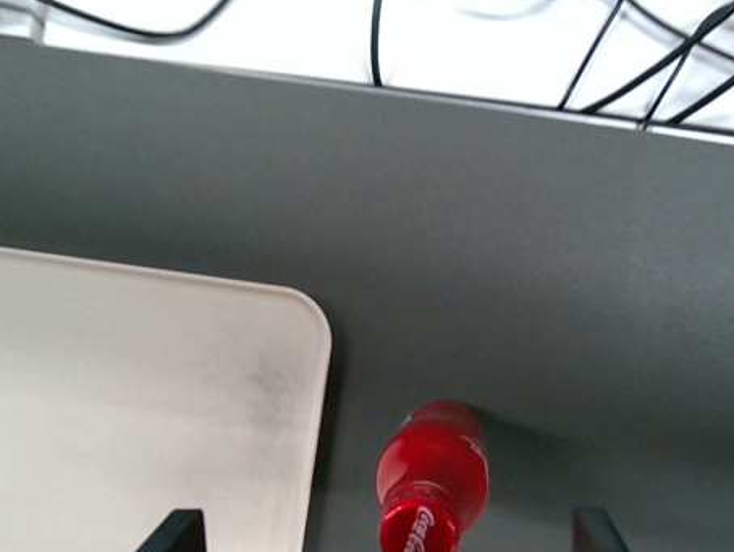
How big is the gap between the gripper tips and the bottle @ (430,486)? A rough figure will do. 3 in.
